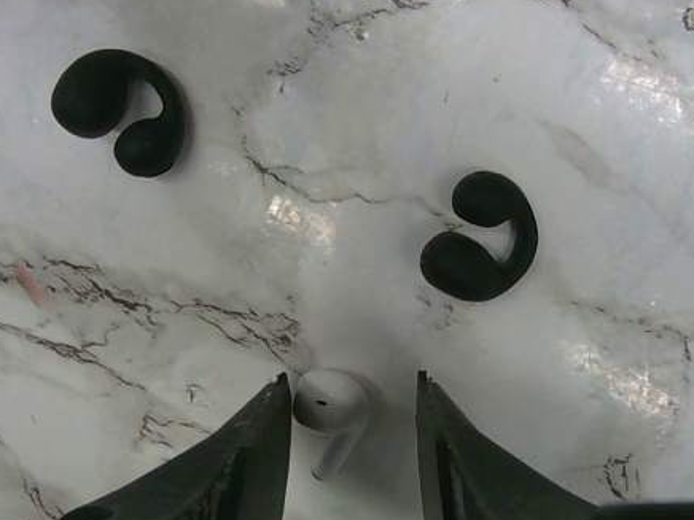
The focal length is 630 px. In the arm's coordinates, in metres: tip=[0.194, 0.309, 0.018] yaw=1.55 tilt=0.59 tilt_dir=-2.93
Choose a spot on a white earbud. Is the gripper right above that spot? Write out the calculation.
White earbud: at (330, 404)
Spot straight below the gripper: (354, 395)
Offset right in the picture ≈ -0.006 m
Offset up in the picture ≈ -0.002 m
Picture right, in the arm's axes = (cos(yaw), sin(yaw)) = (cos(1.55), sin(1.55)) = (0.021, 1.000)
Picture up, in the arm's axes = (-sin(yaw), cos(yaw)) = (-1.000, 0.021)
Move = offset right × picture right + offset up × picture up = -0.006 × (0.021, 1.000) + (-0.002) × (-1.000, 0.021) = (0.002, -0.006) m
Target = tip + move = (0.194, 0.309) + (0.002, -0.006) = (0.196, 0.303) m
Distance to move = √(0.002² + (-0.006)²) = 0.006 m
Lined up (within 0.02 m)? 0.006 < 0.02, so yes
